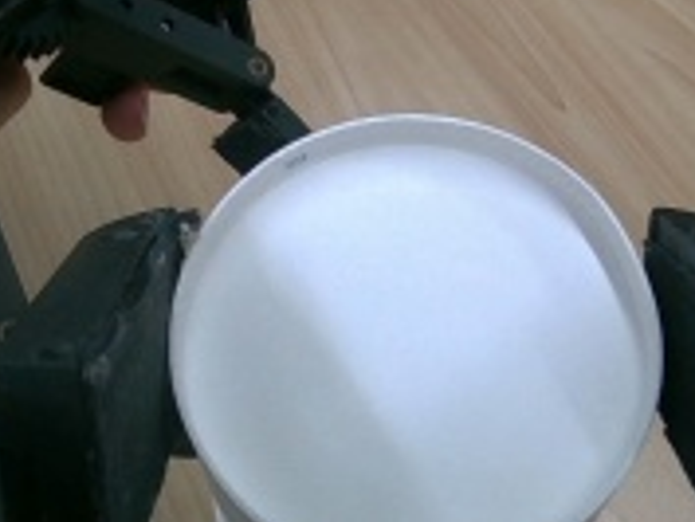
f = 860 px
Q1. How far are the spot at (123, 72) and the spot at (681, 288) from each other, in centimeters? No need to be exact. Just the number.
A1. 15

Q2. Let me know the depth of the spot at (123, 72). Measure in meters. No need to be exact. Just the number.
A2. 0.20

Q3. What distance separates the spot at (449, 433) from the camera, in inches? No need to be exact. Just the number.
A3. 3

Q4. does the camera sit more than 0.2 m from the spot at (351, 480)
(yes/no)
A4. no

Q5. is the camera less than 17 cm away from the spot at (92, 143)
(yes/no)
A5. no

